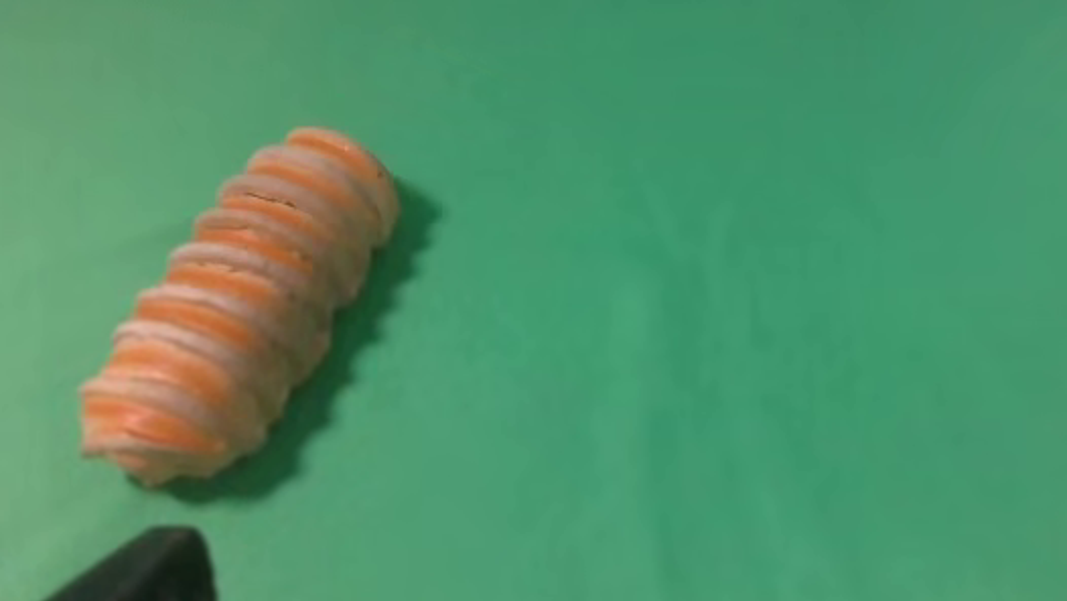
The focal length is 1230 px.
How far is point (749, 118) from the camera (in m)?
0.515
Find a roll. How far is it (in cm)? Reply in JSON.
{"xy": [234, 309], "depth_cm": 41.8}
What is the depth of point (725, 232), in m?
0.476
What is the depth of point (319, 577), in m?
0.402
